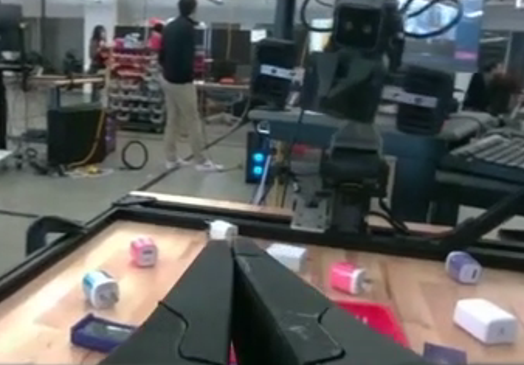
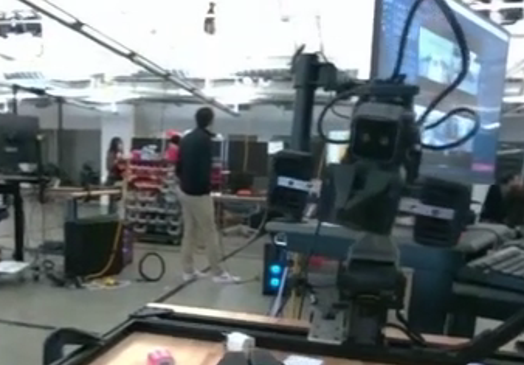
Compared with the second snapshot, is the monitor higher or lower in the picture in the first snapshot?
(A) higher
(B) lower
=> (A)
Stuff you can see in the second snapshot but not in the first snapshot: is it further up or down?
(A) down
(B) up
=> (B)
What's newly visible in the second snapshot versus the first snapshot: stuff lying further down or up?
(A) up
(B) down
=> (A)
